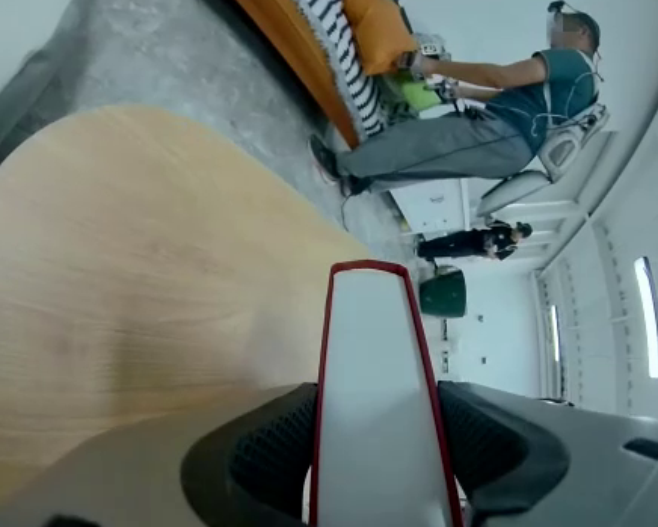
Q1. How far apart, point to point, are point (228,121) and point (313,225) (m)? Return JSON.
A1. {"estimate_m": 0.702}

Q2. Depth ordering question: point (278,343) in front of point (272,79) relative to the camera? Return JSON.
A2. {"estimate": true}

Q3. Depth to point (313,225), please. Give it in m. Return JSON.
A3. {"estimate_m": 0.397}

